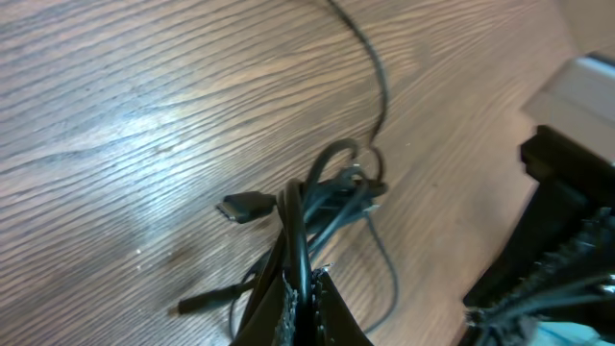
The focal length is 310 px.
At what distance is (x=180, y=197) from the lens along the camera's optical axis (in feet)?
0.738

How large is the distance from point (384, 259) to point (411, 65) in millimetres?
233

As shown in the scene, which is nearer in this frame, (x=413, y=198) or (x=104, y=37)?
(x=104, y=37)

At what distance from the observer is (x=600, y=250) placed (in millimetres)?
133

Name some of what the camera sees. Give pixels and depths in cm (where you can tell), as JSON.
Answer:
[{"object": "flat plug", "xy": [245, 206]}, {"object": "thin round plug", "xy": [197, 305], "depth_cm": 22.1}, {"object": "black cable", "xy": [300, 226]}]

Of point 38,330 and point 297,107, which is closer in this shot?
point 38,330

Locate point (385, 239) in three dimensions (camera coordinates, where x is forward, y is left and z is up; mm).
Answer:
(321, -79, -68)

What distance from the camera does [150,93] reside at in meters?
0.224

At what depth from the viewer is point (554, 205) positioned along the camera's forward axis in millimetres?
146

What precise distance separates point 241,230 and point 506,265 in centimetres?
17.6

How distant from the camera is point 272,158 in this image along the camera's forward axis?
26.7 centimetres

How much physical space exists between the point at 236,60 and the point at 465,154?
0.318 meters

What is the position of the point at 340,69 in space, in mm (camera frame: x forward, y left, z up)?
(320, -33, 106)

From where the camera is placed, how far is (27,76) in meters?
0.189

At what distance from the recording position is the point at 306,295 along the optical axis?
76 mm

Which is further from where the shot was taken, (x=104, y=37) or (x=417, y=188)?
(x=417, y=188)

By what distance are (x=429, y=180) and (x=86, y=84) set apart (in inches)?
13.38

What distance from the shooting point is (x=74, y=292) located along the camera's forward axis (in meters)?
0.187
